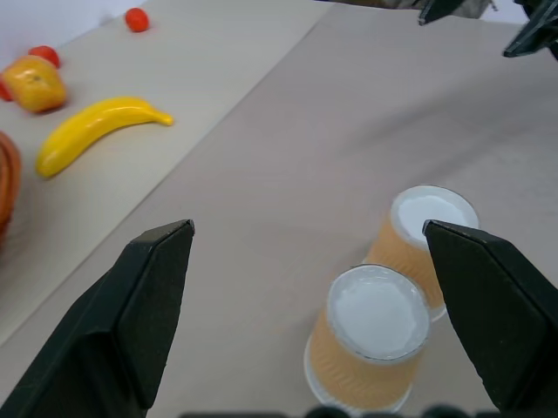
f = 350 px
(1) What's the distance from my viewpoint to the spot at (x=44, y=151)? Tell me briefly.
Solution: Approximately 365 mm.
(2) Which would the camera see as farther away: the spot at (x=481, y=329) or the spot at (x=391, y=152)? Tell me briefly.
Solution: My answer is the spot at (x=391, y=152).
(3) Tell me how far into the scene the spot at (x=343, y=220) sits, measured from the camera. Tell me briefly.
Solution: I'd say 310 mm.
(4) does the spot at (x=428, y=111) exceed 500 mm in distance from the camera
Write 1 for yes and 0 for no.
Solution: 0
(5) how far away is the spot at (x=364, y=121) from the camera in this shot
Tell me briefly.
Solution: Somewhere near 406 mm.
